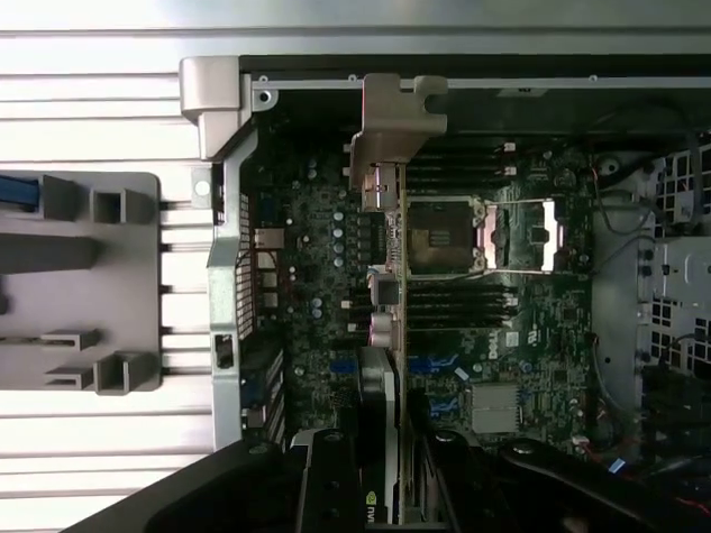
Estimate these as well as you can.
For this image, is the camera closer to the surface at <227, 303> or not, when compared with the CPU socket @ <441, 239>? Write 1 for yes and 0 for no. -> 1
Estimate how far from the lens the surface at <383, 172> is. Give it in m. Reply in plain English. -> The z-distance from the camera to the surface at <383, 172> is 0.145 metres.
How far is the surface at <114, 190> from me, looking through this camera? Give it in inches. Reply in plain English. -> The z-distance from the camera to the surface at <114, 190> is 14.7 inches.
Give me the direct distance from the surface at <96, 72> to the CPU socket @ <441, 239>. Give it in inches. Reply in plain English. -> The straight-line distance between the surface at <96, 72> and the CPU socket @ <441, 239> is 14.1 inches.
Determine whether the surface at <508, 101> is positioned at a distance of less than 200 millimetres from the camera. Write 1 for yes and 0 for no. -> 0
